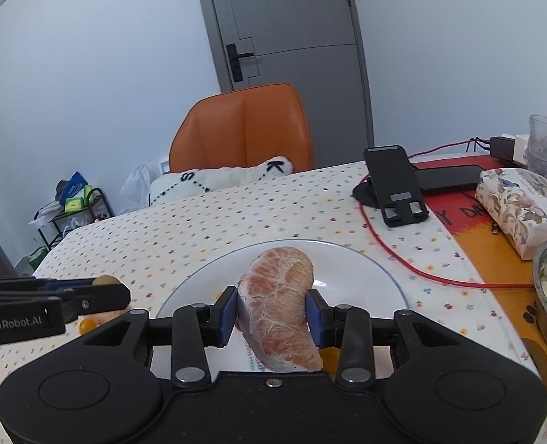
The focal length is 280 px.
How far is the spot at pixel (264,39) to the peeled grapefruit segment near (278,308) in mm?
=> 1662 mm
Tell me the distance from the viewpoint to the peeled grapefruit segment near (278,308). In mm, please.
=> 123 mm
Estimate depth: the spot at pixel (53,250). In mm, please.
=> 478 mm
In this picture, how far from the camera is the spot at pixel (339,321) in mm?
=> 97 mm
Okay, the spot at pixel (264,39) versus the spot at pixel (211,221): which one's closer to the camera?
=> the spot at pixel (211,221)
distance camera the spot at pixel (448,342)
In mm, please.
=> 66 mm
